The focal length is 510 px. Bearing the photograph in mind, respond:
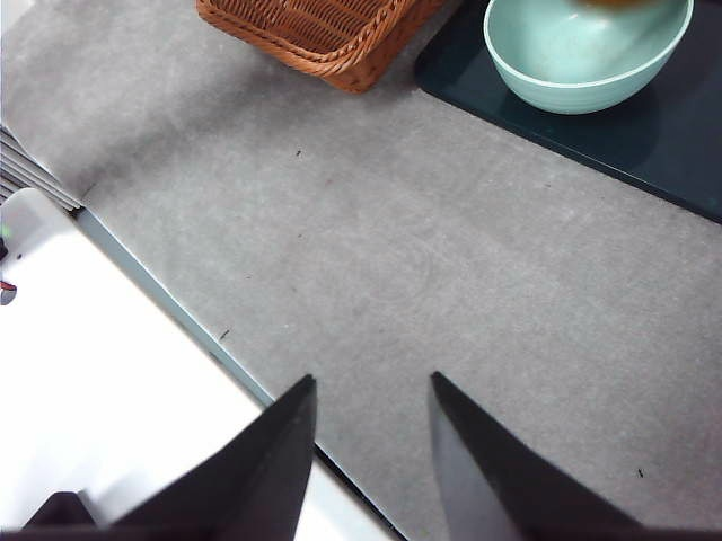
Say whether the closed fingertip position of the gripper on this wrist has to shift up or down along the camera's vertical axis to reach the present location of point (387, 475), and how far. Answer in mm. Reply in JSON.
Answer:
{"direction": "down", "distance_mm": 91}

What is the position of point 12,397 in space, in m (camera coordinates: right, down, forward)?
(-0.282, 0.101, 0.402)

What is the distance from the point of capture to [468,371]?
0.308 metres

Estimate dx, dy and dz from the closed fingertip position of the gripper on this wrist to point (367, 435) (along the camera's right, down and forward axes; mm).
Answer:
(-3, 72, 188)

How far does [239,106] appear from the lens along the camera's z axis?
46.2 cm

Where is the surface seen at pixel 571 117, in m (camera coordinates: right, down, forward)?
(0.139, -0.105, 0.353)

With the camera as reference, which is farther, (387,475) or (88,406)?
(88,406)

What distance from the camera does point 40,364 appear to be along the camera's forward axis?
1.335ft

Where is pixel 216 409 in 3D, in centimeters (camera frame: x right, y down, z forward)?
(-10.4, 9.5, 34.5)

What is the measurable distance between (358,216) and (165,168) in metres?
0.200

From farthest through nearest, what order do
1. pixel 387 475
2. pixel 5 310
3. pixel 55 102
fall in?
1. pixel 55 102
2. pixel 5 310
3. pixel 387 475

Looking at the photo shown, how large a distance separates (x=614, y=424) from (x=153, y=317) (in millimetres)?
324

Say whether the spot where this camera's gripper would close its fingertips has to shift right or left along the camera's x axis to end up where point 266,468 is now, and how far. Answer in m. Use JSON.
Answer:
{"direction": "left", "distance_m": 0.017}

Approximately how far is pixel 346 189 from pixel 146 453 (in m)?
0.233

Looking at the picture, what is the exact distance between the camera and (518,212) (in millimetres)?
340

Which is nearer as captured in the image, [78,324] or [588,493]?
[588,493]

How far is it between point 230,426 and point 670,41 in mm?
362

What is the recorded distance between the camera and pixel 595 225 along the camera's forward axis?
321mm

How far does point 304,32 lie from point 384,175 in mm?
178

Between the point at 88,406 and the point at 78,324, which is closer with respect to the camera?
the point at 88,406

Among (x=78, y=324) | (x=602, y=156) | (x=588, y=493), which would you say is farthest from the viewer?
(x=78, y=324)

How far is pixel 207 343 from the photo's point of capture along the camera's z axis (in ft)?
1.225

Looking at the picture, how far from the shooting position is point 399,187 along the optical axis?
37.5 cm

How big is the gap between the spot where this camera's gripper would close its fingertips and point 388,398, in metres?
0.200

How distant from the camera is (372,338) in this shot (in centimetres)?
33.4

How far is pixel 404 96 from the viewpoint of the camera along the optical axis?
0.409 metres

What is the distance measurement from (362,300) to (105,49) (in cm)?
44.4
